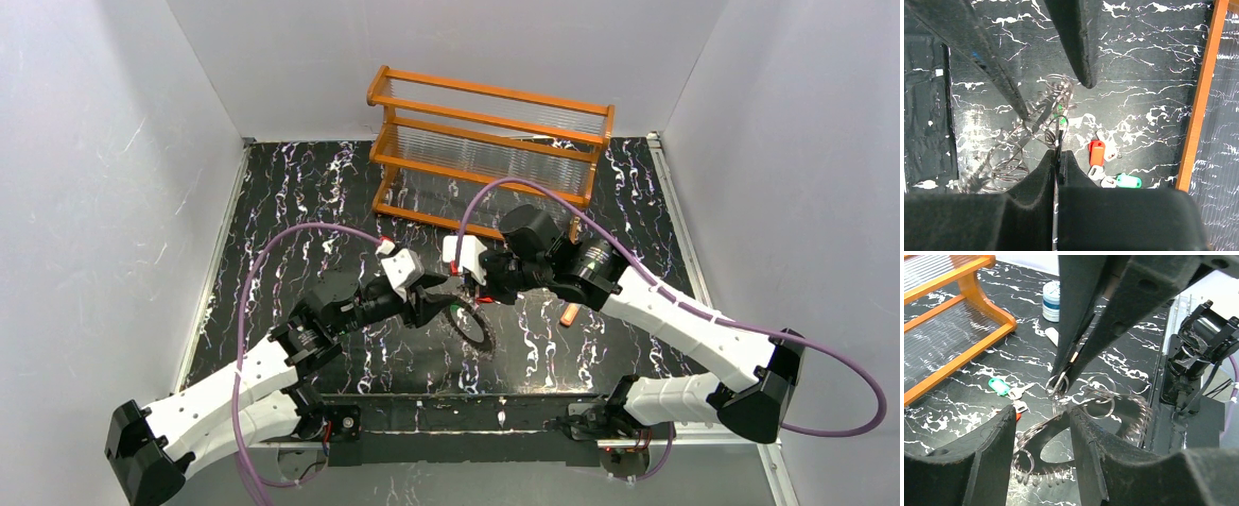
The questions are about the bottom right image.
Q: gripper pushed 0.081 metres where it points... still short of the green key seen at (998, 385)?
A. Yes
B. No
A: A. Yes
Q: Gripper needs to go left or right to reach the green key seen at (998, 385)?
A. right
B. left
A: B. left
